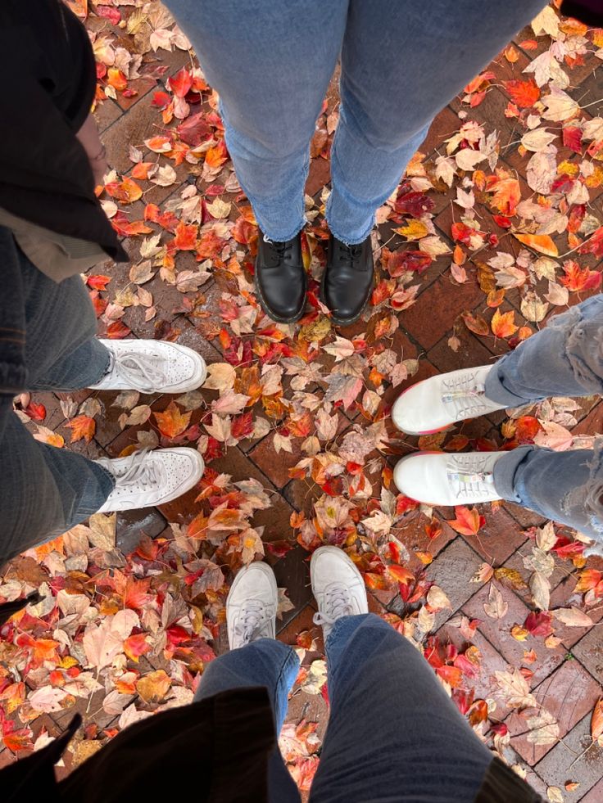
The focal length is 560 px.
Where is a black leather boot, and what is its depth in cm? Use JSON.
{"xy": [281, 278], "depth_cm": 113.6}
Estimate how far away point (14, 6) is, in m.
0.491
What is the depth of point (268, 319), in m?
1.211
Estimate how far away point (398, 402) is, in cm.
118.9
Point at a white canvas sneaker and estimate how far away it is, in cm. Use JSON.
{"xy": [151, 367], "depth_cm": 113.8}
